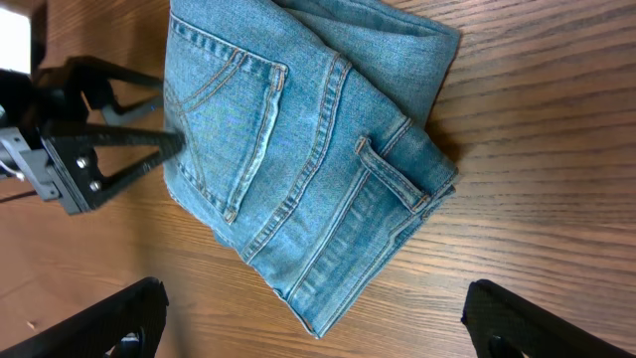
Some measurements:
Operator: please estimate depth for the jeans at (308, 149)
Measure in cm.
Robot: 20.9 centimeters.
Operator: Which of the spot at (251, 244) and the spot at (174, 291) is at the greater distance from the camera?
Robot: The spot at (174, 291).
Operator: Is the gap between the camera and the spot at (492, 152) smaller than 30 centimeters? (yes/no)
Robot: Yes.
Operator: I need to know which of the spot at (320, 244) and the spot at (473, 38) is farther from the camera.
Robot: The spot at (320, 244).
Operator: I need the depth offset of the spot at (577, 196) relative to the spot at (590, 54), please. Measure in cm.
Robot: 2.5 centimeters.
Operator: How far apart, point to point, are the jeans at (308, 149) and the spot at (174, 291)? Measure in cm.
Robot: 38.7 centimeters.
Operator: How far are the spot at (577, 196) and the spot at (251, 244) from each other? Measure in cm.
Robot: 22.4 centimeters.
